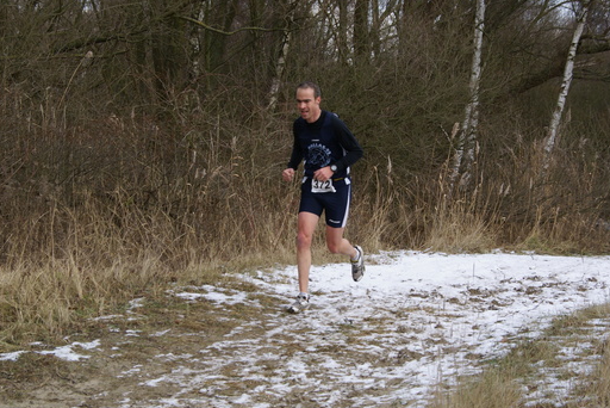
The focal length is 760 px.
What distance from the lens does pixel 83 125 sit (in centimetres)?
919

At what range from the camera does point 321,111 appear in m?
6.44

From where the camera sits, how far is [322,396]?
436 centimetres

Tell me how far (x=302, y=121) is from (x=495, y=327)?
2.33 metres

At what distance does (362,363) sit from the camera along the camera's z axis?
5072 millimetres

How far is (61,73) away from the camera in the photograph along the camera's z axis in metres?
10.6

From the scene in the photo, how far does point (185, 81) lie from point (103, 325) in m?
7.24

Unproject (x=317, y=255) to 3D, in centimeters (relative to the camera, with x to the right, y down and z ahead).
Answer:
(15, 64, 931)

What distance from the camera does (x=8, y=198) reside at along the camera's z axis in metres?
7.54

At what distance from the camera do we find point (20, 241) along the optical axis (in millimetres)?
7210

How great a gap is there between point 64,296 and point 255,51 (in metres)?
8.65

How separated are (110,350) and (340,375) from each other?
5.19 ft

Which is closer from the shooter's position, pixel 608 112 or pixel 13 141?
pixel 13 141

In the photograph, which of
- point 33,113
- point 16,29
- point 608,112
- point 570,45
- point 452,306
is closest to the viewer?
point 452,306

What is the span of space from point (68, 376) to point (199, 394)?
87 centimetres

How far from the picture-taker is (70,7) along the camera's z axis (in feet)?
36.3

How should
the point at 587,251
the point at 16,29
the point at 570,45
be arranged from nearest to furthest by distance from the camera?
the point at 16,29 → the point at 587,251 → the point at 570,45

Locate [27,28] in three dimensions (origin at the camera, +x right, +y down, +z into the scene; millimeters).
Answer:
(-3785, -2401, 10353)

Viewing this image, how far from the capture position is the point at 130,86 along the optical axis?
12259 millimetres

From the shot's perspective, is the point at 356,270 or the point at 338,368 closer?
the point at 338,368

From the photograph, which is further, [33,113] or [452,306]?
[33,113]

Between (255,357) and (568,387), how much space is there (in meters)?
2.07

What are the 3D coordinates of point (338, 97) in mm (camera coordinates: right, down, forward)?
(577, -1812, 12891)
